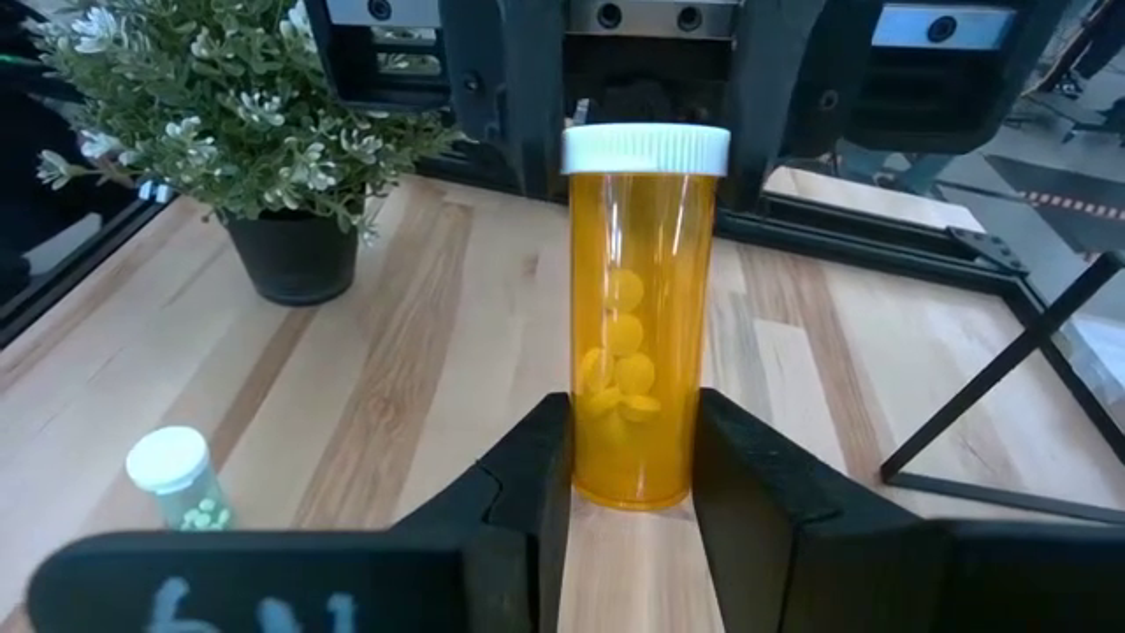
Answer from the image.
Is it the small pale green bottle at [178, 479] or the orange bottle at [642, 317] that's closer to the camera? I'd say the orange bottle.
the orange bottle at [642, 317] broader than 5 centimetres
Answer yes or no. no
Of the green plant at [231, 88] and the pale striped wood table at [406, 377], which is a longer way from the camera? I think the pale striped wood table.
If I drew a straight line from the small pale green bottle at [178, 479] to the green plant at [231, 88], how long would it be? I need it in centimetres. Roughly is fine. About 17 centimetres.
